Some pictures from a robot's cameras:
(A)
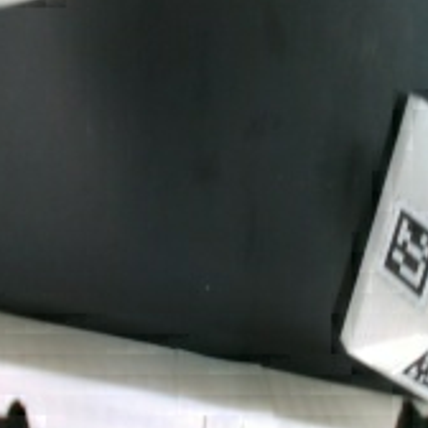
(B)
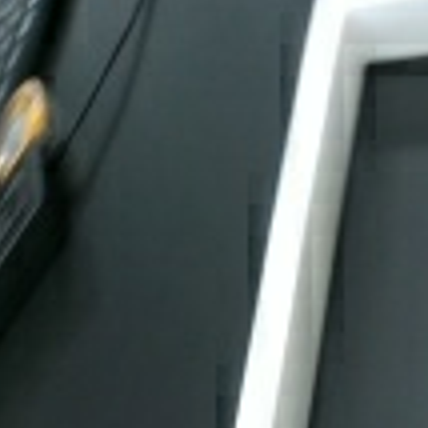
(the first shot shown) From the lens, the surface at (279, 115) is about 8.7 inches away.
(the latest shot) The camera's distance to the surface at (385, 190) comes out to 13.5 inches.
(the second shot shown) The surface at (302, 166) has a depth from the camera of 13.4 inches.
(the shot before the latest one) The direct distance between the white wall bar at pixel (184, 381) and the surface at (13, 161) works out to 4.5 inches.
